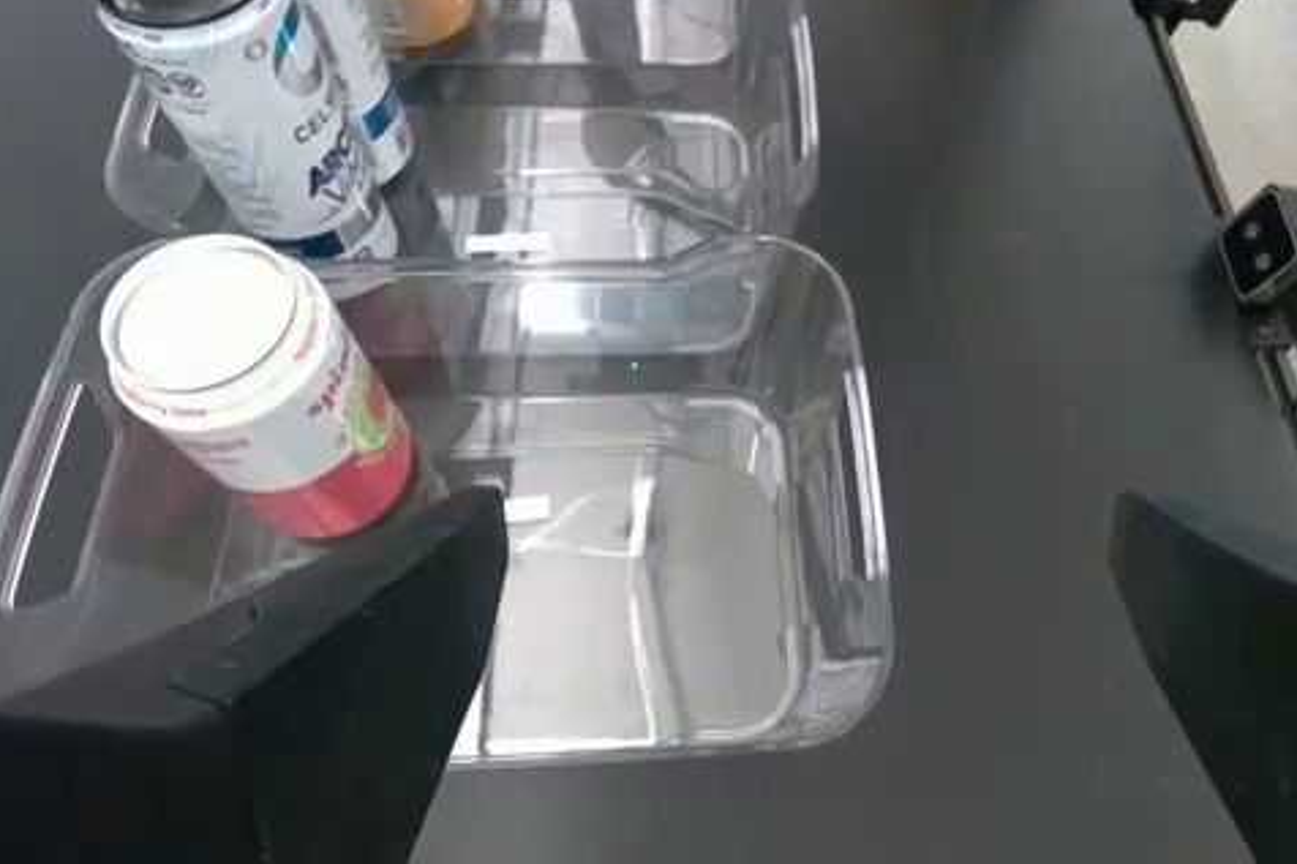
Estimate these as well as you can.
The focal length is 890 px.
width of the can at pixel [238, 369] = 63 mm
